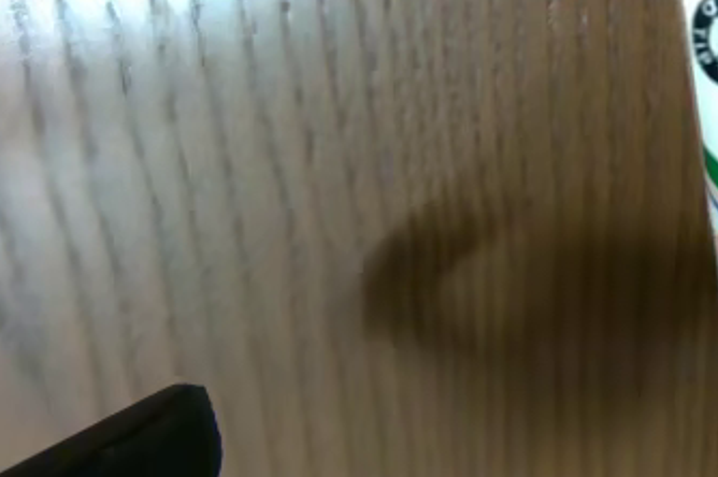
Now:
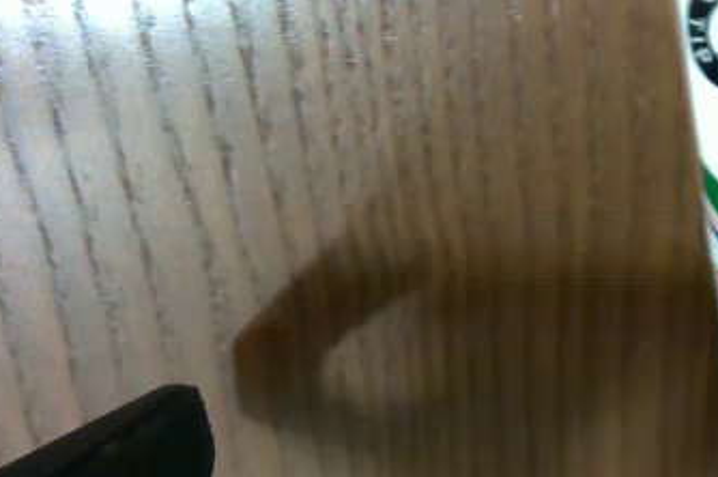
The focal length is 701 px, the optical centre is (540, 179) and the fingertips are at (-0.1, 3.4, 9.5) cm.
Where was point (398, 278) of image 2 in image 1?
[452, 244]
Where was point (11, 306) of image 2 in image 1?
[124, 268]
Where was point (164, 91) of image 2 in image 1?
[261, 87]
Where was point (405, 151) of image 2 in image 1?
[459, 137]
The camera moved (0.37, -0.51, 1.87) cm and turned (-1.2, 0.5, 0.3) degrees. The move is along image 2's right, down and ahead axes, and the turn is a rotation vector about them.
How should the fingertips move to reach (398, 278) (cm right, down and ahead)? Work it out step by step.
Match in image 1: (452, 244)
Lens distortion: small
With the camera's turn undone = (452, 244) rotated by (1.2, -0.5, -0.3) degrees = (446, 230)
Parallax in x = 446 − 398 = 48 px
Pixels from centre = 446 − 540 = -94 px
Depth = (focal length × move right − pixels from centre × move ahead) / parallax = (701 × 0.37 − (-94) × 1.87) / 48 = (259.37 − (-175.78)) / 48 = 435.15 / 48 = 9.1 cm
Right of the camera = (x − centre x) × depth / focal length = (398 − 540) × 9.1 / 701 = -1.8 cm
Down from the camera = (y − centre y) × depth / focal length = (278 − 179) × 9.1 / 701 = 1.3 cm
From the fingertips = (right, down, depth) − fingertips = (-1.8, 1.3, 9.1) − (-0.1, 3.4, 9.5) = (-1.7, -2.1, -0.4) cm
Between the fingers? no
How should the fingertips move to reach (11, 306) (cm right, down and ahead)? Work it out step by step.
Match in image 1: (124, 268)
Lens distortion: small
With the camera's turn undone = (124, 268) rotated by (1.2, -0.5, -0.3) degrees = (117, 256)
Parallax in x = 117 − 11 = 106 px
Pixels from centre = 117 − 540 = -423 px
Depth = (focal length × move right − pixels from centre × move ahead) / parallax = (701 × 0.37 − (-423) × 1.87) / 106 = (259.37 − (-791.01)) / 106 = 1050.38 / 106 = 9.9 cm
Right of the camera = (x − centre x) × depth / focal length = (11 − 540) × 9.9 / 701 = -7.5 cm
Down from the camera = (y − centre y) × depth / focal length = (306 − 179) × 9.9 / 701 = 1.8 cm
From the fingertips = (right, down, depth) − fingertips = (-7.5, 1.8, 9.9) − (-0.1, 3.4, 9.5) = (-7.4, -1.6, 0.4) cm
Between the fingers? no
